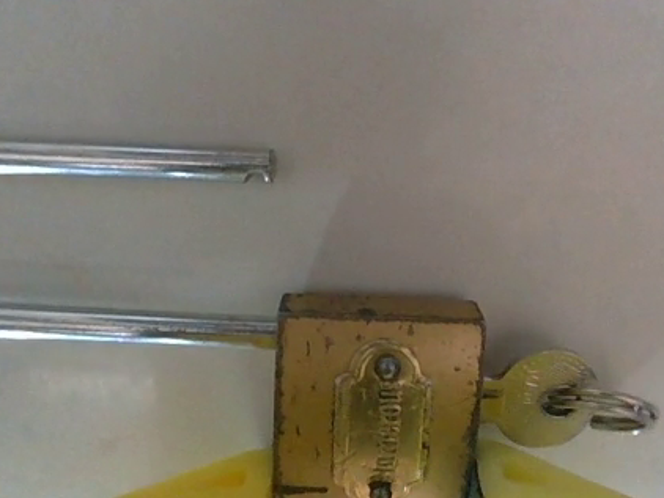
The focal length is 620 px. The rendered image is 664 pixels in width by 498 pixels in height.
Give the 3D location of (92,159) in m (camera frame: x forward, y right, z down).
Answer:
(0.079, -0.030, -0.011)

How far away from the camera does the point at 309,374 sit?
2.98 inches

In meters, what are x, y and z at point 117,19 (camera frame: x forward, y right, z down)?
(0.074, -0.025, -0.027)

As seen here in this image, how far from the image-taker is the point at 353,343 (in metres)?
0.075

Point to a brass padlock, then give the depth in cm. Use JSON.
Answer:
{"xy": [378, 406], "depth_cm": 7.6}

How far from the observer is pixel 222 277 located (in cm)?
8.4

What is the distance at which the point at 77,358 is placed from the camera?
8.8 cm

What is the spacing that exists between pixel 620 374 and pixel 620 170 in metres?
0.031

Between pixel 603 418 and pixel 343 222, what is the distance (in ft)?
0.160

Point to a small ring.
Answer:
[619, 415]

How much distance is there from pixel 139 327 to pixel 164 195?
1.9 cm

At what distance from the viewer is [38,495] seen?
0.095m

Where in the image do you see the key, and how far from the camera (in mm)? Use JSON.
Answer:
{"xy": [540, 395], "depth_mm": 85}

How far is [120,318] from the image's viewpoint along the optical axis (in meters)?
0.086

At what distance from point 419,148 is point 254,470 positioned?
0.047 metres

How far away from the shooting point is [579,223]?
0.082 m

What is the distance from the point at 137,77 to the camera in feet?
0.249
